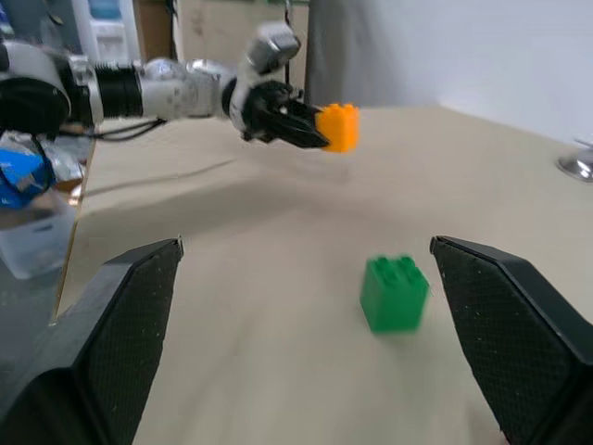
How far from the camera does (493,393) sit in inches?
2.90

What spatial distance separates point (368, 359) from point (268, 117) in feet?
0.82

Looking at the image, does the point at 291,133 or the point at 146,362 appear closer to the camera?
the point at 146,362

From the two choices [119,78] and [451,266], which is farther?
[119,78]

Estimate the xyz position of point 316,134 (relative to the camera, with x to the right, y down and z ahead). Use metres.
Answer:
(0.027, -0.087, 0.371)

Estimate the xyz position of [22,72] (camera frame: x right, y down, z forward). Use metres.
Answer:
(-0.201, -0.111, 0.272)

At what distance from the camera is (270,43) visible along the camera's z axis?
1.104 ft

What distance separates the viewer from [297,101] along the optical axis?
1.287 feet

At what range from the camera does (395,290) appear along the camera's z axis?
0.707ft

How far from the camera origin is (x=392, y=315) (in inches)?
9.00

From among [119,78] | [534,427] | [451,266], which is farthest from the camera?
[119,78]

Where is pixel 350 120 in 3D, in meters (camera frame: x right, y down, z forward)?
(0.062, -0.102, 0.370)

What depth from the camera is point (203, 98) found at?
1.266 feet

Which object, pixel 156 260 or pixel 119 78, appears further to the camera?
pixel 119 78

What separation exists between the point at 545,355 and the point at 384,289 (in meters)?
0.16

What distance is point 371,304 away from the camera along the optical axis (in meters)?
0.24

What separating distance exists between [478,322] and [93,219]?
1.156 feet

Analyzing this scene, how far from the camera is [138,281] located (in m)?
0.07

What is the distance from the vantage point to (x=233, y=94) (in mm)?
383

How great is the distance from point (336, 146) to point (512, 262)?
32.1 cm

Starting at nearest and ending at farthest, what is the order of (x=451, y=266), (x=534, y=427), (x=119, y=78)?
(x=534, y=427), (x=451, y=266), (x=119, y=78)

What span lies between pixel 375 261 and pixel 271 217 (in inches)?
6.33
